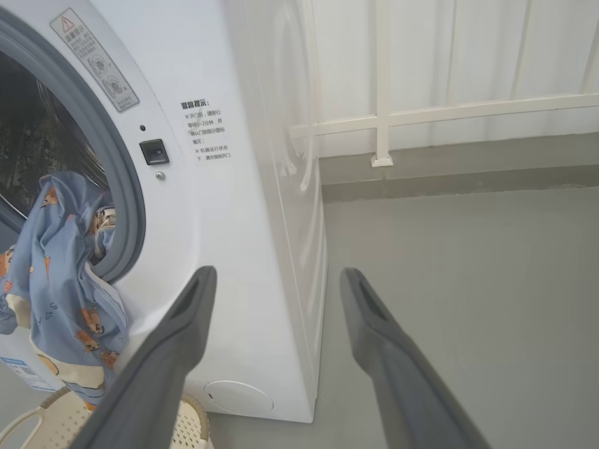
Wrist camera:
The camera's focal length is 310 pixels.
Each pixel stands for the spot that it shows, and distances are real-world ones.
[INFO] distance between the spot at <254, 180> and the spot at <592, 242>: 35.4 in
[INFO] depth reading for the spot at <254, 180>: 10.3 in
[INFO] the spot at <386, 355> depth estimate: 2.9 in
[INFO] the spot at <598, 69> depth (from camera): 38.9 in
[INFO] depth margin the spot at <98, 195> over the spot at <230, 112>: 7.5 in
